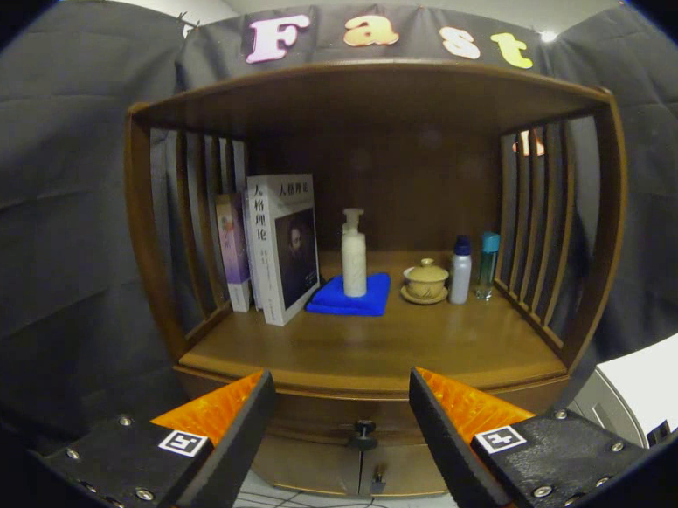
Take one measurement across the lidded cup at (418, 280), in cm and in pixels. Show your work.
Actual span ≈ 7.6 cm
Edges: (403, 280), (446, 282)
Apparent span = √((446 − 403)² + (282 − 280)²) = 43 px
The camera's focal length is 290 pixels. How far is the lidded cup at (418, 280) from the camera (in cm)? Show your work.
Distance from the camera = focal length × actual span ÷ apparent span = 290 × 7.6 ÷ 43 = 51.3 cm
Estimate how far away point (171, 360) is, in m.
0.326
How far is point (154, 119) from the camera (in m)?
0.273
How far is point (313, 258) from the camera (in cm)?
55.0
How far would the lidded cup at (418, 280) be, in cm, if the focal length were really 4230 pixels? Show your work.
Distance from the camera = focal length × actual span ÷ apparent span = 4230 × 7.6 ÷ 43 = 747.6 cm
